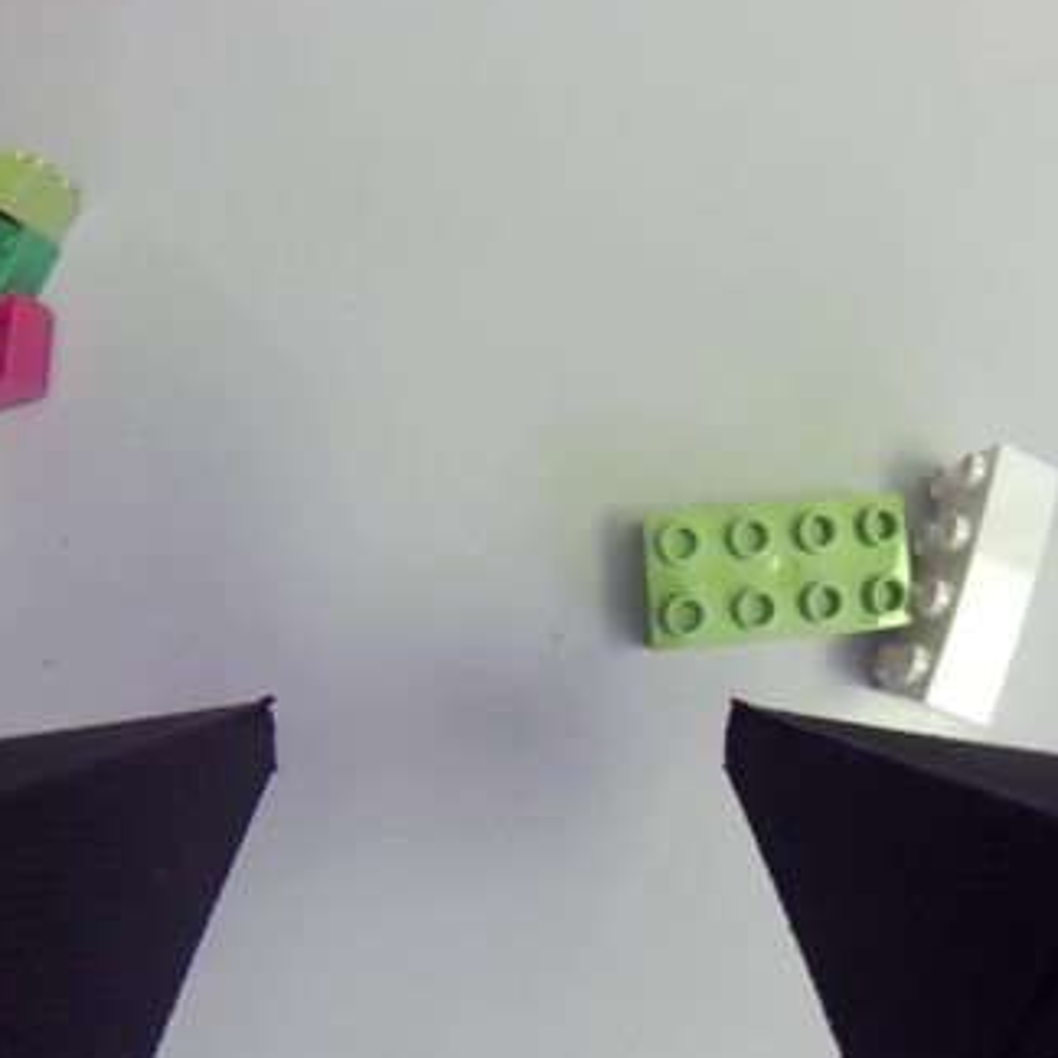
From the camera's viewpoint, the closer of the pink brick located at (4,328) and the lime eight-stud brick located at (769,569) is the lime eight-stud brick.
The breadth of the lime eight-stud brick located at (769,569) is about 2.9 cm.
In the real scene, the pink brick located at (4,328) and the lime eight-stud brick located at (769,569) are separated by 24.1 cm, point to point.
